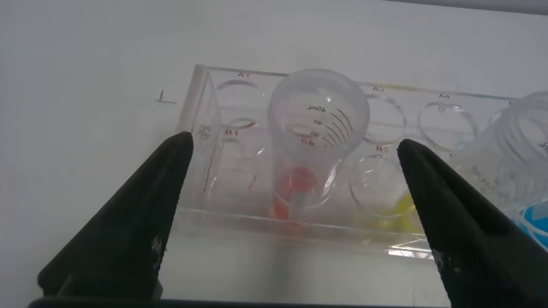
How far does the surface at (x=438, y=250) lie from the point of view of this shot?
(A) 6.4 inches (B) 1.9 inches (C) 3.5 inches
(C)
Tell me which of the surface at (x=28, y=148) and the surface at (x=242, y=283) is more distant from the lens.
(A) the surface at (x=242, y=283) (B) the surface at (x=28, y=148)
(B)
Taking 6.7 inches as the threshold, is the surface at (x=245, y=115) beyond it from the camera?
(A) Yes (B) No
(A)
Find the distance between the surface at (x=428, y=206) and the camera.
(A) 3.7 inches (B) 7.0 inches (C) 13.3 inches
(A)
